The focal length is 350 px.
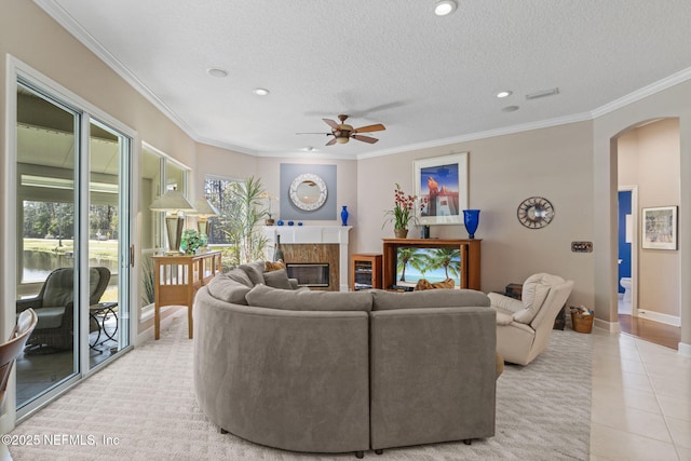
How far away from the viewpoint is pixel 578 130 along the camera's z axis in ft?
16.0

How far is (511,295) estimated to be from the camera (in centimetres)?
493

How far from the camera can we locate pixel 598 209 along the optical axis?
15.4ft

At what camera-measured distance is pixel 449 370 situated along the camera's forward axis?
2.03 metres

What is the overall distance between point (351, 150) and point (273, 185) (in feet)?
5.60

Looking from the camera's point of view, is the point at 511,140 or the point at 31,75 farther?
the point at 511,140

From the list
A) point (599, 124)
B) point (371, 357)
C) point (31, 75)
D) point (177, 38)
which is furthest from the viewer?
point (599, 124)

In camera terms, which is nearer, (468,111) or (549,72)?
(549,72)

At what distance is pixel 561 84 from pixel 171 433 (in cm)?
482

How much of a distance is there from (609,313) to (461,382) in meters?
3.70

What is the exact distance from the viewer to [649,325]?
4848 millimetres

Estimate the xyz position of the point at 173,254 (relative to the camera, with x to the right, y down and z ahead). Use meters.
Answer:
(-2.06, 0.28, 4.20)

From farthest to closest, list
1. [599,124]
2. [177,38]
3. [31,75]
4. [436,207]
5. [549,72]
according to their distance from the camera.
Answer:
[436,207], [599,124], [549,72], [177,38], [31,75]

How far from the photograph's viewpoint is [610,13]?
2588 millimetres

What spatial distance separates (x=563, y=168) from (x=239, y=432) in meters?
5.17

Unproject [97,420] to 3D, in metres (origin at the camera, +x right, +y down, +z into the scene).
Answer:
(-1.68, 1.29, 2.38)

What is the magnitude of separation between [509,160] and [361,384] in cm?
472

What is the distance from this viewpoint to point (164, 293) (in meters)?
4.11

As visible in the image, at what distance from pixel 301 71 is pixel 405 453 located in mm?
3351

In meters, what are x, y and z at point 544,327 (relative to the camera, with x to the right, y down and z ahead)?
(1.84, 0.90, 3.24)

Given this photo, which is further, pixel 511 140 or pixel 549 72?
pixel 511 140

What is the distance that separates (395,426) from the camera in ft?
6.53

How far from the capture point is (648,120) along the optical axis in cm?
409
